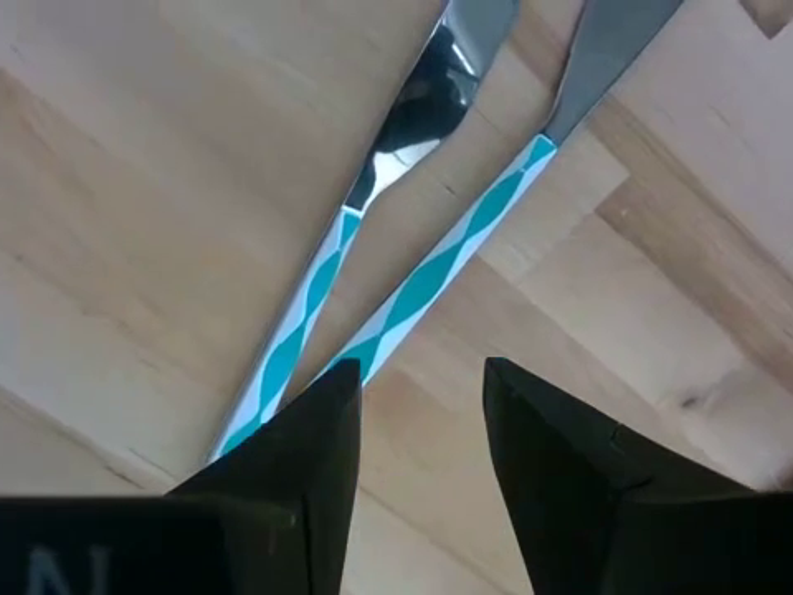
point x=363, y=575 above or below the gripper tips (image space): Below.
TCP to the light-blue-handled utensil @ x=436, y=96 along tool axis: 5 cm.
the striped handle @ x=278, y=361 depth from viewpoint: 16 cm.
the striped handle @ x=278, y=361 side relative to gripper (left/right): Left.
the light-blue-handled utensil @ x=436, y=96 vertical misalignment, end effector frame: Up by 6 cm.
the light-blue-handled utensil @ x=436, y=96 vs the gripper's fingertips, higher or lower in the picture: Higher.
